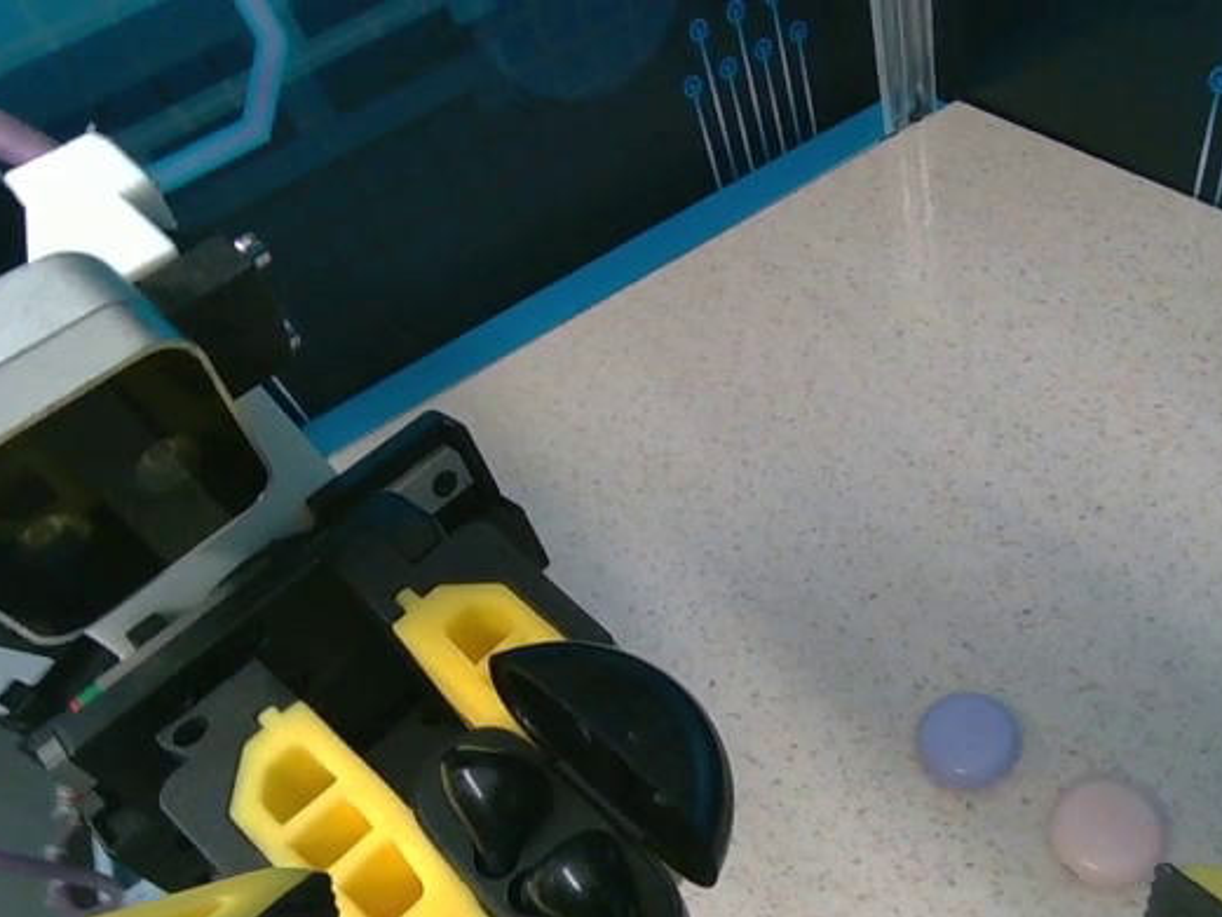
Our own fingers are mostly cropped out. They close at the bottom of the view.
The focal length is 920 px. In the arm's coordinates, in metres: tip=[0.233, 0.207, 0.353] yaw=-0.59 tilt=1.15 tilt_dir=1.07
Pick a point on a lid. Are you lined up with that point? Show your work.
Lid: pixel (599, 709)
Where the gripper would land if it went straight down: below the picture
Offset right in the picture ≈ -0.023 m
Offset up in the picture ≈ 0.035 m
Picture right, in the arm's axes = (cos(yaw), sin(yaw)) = (cos(-0.59), sin(-0.59)) = (0.831, -0.556)
Picture up, in the arm's axes = (-sin(yaw), cos(yaw)) = (0.556, 0.831)
Move = offset right × picture right + offset up × picture up = -0.023 × (0.831, -0.556) + 0.035 × (0.556, 0.831) = (0.000, 0.042) m
Goal = tip + move = (0.233, 0.207) + (0.000, 0.042) = (0.233, 0.249) m
Length of the move = √(0.000² + 0.042²) = 0.042 m
Lined up (within 0.02 m)? 0.042 ≥ 0.02, so no
